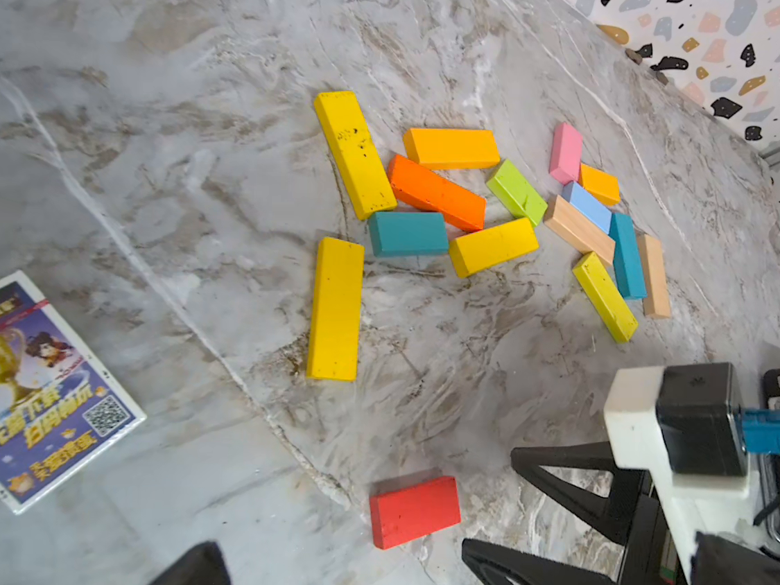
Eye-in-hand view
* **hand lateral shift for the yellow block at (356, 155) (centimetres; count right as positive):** -7.5
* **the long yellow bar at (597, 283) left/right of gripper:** right
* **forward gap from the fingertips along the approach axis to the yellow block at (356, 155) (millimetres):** 296
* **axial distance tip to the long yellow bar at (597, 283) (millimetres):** 364
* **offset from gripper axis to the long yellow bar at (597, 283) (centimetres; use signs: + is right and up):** 14.2, -11.2
